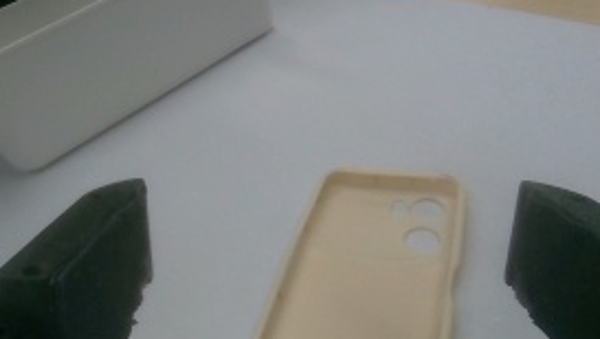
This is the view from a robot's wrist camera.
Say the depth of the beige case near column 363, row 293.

It's 22.8 cm away.

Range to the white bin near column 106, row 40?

It's roughly 34.9 cm from the lens.

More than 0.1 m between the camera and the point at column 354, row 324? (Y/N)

Y.

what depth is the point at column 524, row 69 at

It's about 33.7 cm away.

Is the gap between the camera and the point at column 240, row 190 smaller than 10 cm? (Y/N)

N.

